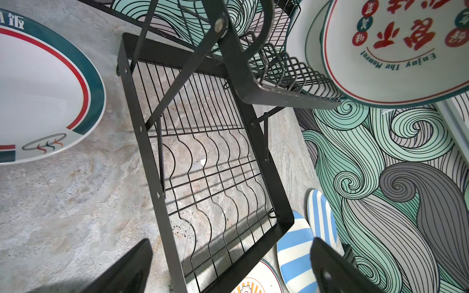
Prompt: up/down in my cam frame to face the plate near (x=52, y=97)
Response: Up.

Prompt: Is the plate near (x=52, y=97) located at the right of the gripper, in this picture?
Response: No.

Prompt: How much more must the gripper move forward for its fingers to be level with the plate near (x=52, y=97)? No need to be exact. Spell it out.
Response: Seventeen centimetres.

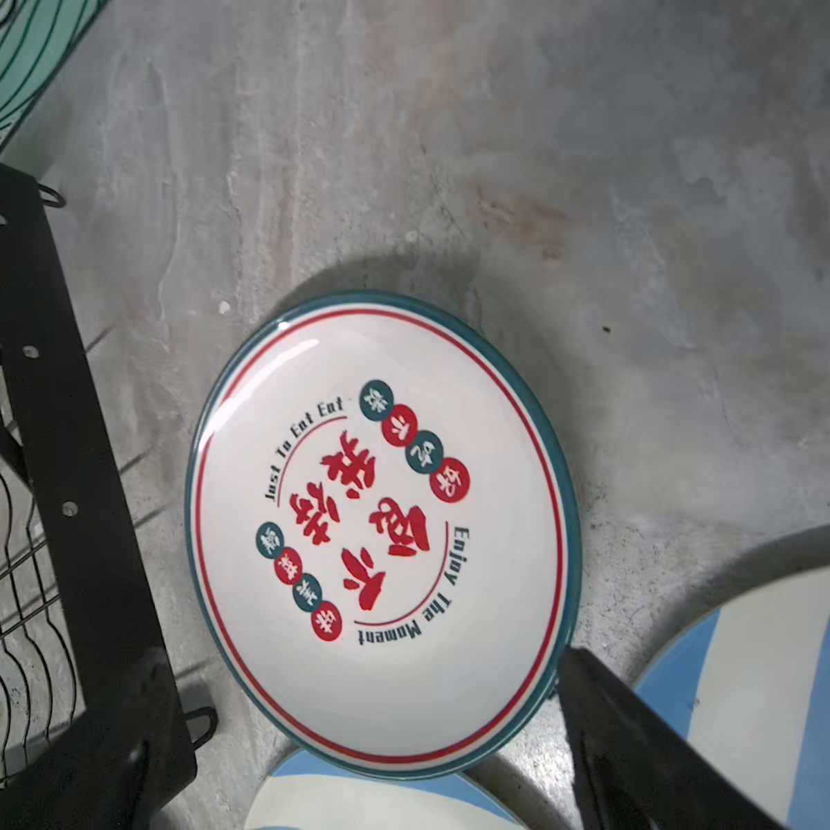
Prompt: Is the plate near (x=382, y=514) located at the right of the gripper, in this picture?
Response: Yes.

Prompt: How much more must the gripper move forward for its fingers to be level with the plate near (x=382, y=514)? No need to be exact. Spell it out.
Response: Twelve centimetres.

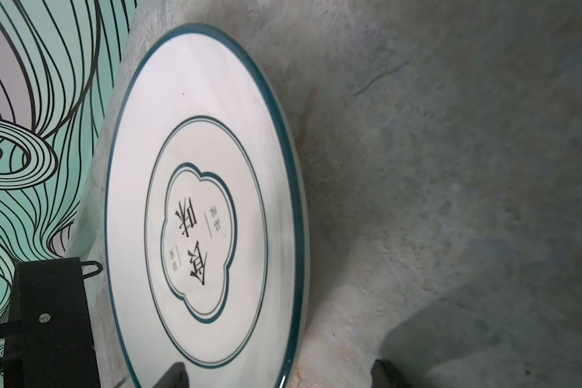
Prompt: Is the white clover-marked plate near (x=206, y=218) located at the right of the gripper, in this picture?
Response: No.

Prompt: How much more must the gripper move forward for its fingers to be level with the white clover-marked plate near (x=206, y=218)? No need to be exact. Spell it out.
Response: Eight centimetres.

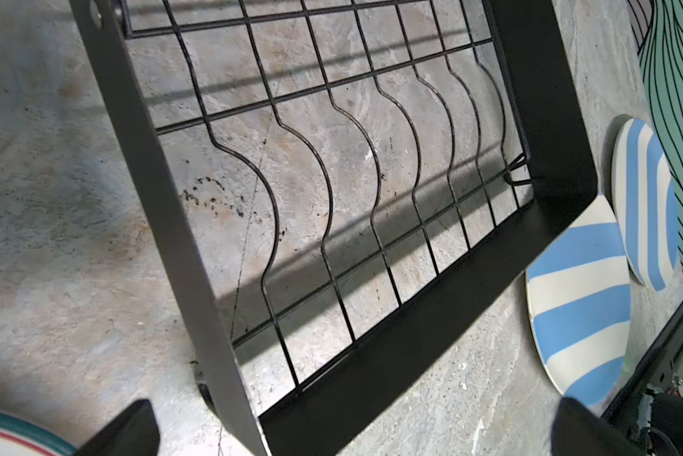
Prompt: Is the plate near (x=576, y=281) located at the right of the gripper, in this picture?
Response: Yes.

Prompt: How much more must the gripper move forward for its fingers to be level with the plate near (x=576, y=281)? No need to be exact. Spell it out.
Response: Twenty-four centimetres.

